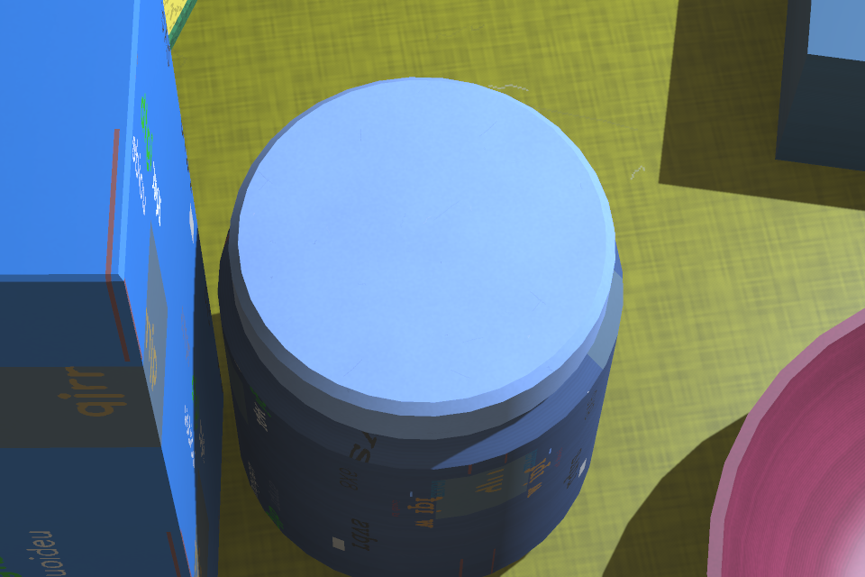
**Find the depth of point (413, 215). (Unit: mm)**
roughly 433 millimeters

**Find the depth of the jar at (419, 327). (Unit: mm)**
roughly 422 millimeters

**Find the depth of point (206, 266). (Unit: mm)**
roughly 534 millimeters

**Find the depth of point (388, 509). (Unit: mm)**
roughly 450 millimeters

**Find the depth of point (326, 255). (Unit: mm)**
roughly 429 millimeters

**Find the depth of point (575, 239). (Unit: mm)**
roughly 432 millimeters

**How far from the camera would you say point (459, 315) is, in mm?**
roughly 423 millimeters

